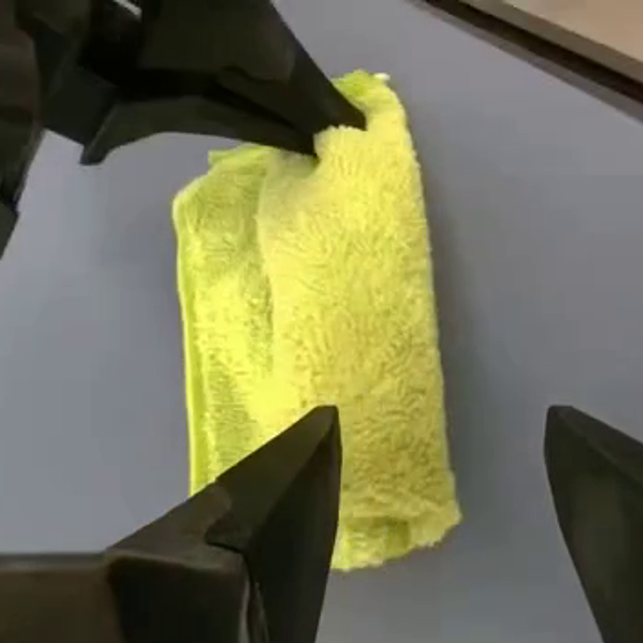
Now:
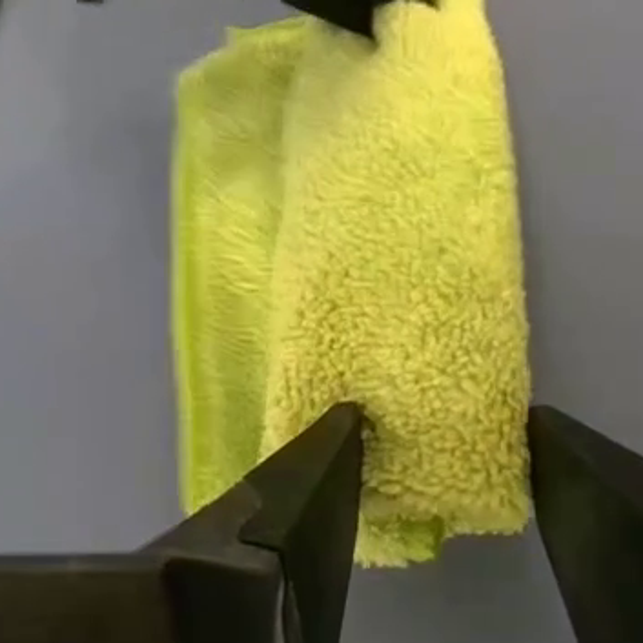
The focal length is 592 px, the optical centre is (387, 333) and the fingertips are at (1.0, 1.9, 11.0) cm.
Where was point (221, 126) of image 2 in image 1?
[209, 240]
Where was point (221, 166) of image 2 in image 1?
[211, 273]
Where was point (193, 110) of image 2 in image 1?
[188, 227]
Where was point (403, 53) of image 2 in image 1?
[340, 167]
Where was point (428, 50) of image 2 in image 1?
[360, 162]
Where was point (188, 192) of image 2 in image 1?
[188, 294]
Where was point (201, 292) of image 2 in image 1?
[204, 376]
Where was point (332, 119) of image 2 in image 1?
[291, 220]
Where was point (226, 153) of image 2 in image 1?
[215, 262]
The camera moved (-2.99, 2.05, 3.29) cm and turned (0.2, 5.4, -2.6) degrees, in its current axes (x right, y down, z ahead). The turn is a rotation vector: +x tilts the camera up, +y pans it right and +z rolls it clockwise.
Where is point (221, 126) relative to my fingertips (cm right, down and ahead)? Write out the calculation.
In image 1: (209, 240)
Lens distortion: small
Corrected for the turn = (209, 240) rotated by (-0.2, -5.4, 2.6) degrees = (151, 230)
Shift in y = 230 - 126 = 104 px
Pixels from centre = 230 - 333 = -103 px
Depth = (focal length * move down - pixels from centre * move ahead) / shift = (592 * 2.05 - (-103) * 3.29) / 104 = (1213.6 - (-338.87)) / 104 = 1552.47 / 104 = 14.9 cm
Right of the camera = (x - centre x) * depth / focal length = (221 - 387) * 14.9 / 592 = -4.2 cm
Down from the camera = (y - centre y) * depth / focal length = (126 - 333) * 14.9 / 592 = -5.2 cm
From the fingertips = (right, down, depth) - fingertips = (-4.2, -5.2, 14.9) - (1.0, 1.9, 11.0) = (-5.2, -7.1, 3.9) cm
Would closing now pinch that exact spot? no
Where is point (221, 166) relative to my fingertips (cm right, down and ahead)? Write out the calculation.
In image 1: (211, 273)
Lens distortion: small
Corrected for the turn = (211, 273) rotated by (-0.2, -5.4, 2.6) degrees = (151, 264)
Shift in y = 264 - 166 = 98 px
Pixels from centre = 264 - 333 = -69 px
Depth = (focal length * move down - pixels from centre * move ahead) / shift = (592 * 2.05 - (-69) * 3.29) / 98 = (1213.6 - (-227.01)) / 98 = 1440.61 / 98 = 14.7 cm
Right of the camera = (x - centre x) * depth / focal length = (221 - 387) * 14.7 / 592 = -4.1 cm
Down from the camera = (y - centre y) * depth / focal length = (166 - 333) * 14.7 / 592 = -4.1 cm
From the fingertips = (right, down, depth) - fingertips = (-4.1, -4.1, 14.7) - (1.0, 1.9, 11.0) = (-5.1, -6.0, 3.7) cm
Would closing now pinch that exact spot? no
